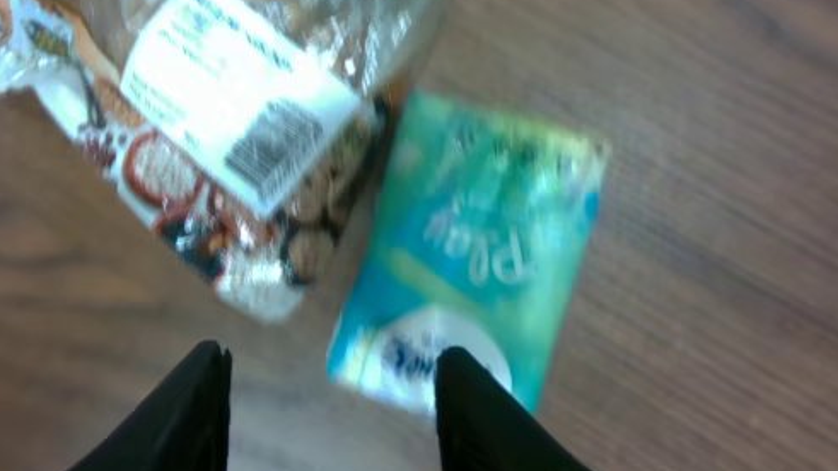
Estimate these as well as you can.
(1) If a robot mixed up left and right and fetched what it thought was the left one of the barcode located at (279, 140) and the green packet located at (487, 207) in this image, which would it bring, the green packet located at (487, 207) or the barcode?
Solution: the green packet
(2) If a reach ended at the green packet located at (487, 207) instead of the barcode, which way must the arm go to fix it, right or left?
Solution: left
